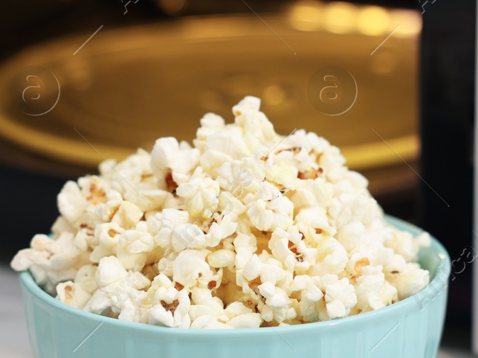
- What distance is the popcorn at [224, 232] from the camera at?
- around 28.1 inches
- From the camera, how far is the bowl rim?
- around 27.8 inches
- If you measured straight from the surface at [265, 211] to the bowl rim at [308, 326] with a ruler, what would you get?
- around 1.7 inches
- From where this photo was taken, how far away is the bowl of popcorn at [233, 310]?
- around 28.2 inches
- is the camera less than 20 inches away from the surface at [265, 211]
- no
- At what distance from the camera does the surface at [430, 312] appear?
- around 29.0 inches
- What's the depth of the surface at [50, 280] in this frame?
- around 29.7 inches
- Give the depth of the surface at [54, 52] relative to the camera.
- around 39.4 inches
